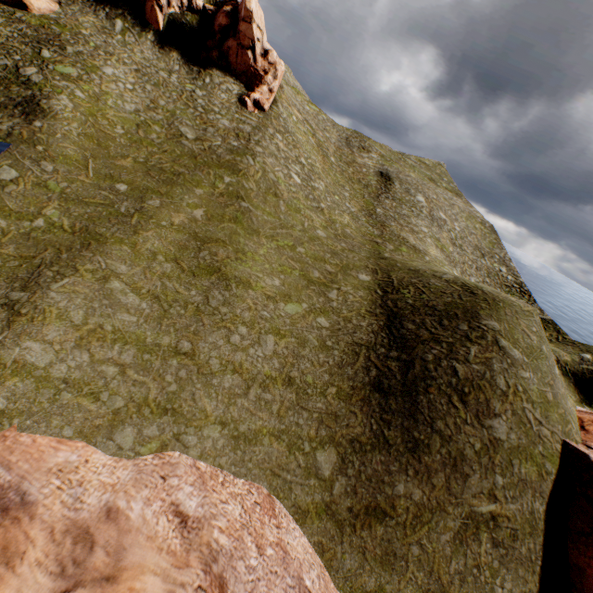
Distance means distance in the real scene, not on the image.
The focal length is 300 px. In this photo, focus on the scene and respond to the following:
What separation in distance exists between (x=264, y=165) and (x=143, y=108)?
1269cm

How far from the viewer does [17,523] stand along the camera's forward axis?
1055 centimetres

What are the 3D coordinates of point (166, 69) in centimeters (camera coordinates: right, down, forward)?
(-1468, -2555, 3344)

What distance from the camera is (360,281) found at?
26078 millimetres

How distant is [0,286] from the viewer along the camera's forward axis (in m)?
15.3

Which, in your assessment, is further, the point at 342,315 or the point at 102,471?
the point at 342,315

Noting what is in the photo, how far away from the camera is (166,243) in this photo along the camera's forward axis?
816 inches

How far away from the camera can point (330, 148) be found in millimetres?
47812

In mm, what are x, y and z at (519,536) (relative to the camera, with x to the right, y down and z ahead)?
(12330, 13304, 16406)

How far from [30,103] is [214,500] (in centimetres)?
3108

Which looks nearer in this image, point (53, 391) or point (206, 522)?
point (206, 522)

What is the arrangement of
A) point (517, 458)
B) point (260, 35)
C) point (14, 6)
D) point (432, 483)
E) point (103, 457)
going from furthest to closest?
point (260, 35) → point (14, 6) → point (517, 458) → point (432, 483) → point (103, 457)

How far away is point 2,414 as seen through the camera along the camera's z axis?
39.9 feet

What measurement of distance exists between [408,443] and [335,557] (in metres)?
6.76

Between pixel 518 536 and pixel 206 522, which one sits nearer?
pixel 206 522

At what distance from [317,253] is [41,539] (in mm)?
23734

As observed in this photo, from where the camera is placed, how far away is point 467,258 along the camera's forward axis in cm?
4559

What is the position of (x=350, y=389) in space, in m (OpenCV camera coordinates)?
(3.48, 5.98, 19.05)

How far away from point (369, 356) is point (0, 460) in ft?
61.5

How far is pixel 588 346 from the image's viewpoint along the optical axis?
3578cm

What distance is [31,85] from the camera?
24141 millimetres

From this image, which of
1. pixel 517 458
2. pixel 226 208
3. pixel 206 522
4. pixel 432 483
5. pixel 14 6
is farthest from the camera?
pixel 14 6

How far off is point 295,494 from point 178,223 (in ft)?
63.2
